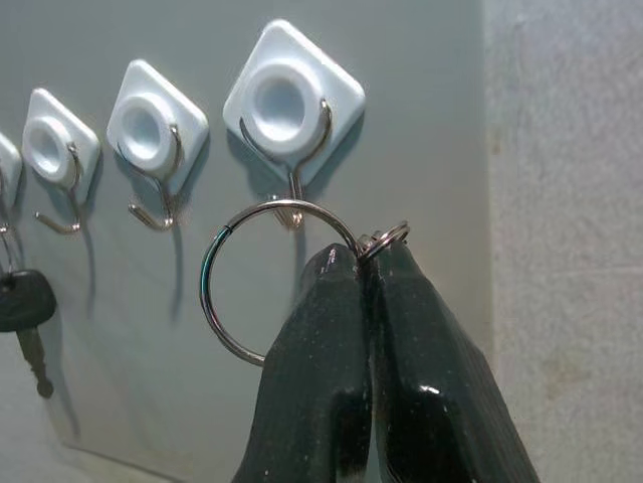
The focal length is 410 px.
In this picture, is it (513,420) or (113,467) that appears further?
(113,467)

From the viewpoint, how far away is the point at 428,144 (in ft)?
0.390

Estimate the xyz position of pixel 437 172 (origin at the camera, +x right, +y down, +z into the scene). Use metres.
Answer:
(0.035, -0.019, 0.120)

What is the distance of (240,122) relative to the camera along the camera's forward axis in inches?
5.33

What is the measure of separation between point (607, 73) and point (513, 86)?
0.021 meters

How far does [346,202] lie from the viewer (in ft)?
0.444

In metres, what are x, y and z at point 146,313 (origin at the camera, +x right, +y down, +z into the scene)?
(-0.086, 0.038, 0.197)

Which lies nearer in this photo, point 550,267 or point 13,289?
point 550,267

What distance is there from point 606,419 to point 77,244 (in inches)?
9.11

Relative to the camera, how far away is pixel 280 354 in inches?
2.60

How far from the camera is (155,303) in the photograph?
0.192 meters

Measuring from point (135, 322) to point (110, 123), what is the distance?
9.8 cm

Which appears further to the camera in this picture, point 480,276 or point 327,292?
point 480,276

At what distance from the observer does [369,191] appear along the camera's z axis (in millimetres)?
131

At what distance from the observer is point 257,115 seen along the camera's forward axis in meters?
0.131

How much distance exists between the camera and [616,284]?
11.1 centimetres

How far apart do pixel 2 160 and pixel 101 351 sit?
11.1 centimetres

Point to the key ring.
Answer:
[263,276]
